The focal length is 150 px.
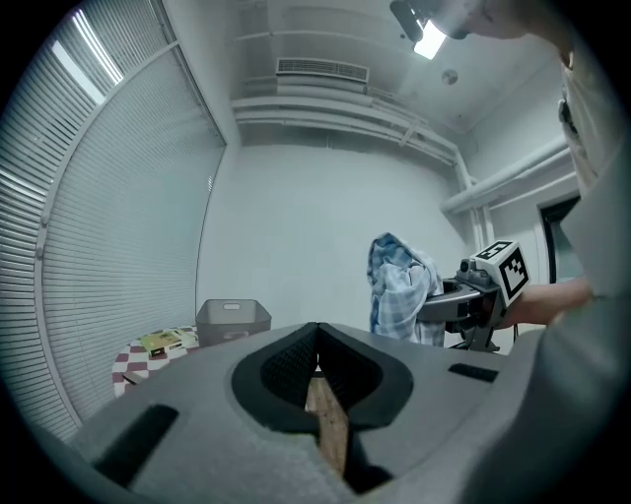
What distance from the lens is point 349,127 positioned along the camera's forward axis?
4.543ft

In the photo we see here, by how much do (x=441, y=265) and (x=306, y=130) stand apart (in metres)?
2.454

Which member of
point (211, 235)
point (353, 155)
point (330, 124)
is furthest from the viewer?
point (353, 155)

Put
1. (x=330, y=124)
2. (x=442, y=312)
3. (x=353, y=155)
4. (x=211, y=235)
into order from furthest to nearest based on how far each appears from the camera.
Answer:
(x=353, y=155)
(x=330, y=124)
(x=211, y=235)
(x=442, y=312)

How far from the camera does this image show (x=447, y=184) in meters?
1.740

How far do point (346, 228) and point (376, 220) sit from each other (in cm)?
35.4

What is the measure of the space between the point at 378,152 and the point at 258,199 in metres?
1.642

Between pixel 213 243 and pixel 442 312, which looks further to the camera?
pixel 213 243

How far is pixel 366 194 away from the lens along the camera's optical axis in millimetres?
1564

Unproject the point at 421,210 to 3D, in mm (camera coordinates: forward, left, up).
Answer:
(1606, -1306, 519)

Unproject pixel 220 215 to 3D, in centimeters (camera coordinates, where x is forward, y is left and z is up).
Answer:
(134.6, 98.9, 37.4)

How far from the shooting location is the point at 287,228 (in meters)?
1.427

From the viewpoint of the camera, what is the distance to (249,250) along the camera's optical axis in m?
1.360

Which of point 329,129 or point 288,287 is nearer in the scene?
point 288,287

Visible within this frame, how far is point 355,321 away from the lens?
133.6 cm

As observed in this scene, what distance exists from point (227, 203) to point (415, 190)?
226.8 centimetres

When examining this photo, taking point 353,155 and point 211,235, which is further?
point 353,155

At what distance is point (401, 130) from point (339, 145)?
79.0 cm

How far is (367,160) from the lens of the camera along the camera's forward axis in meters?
1.646

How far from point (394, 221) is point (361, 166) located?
778mm

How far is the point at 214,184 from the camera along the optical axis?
1175mm

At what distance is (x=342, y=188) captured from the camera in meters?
1.551

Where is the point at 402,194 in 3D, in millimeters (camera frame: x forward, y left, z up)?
(1613, -1050, 702)
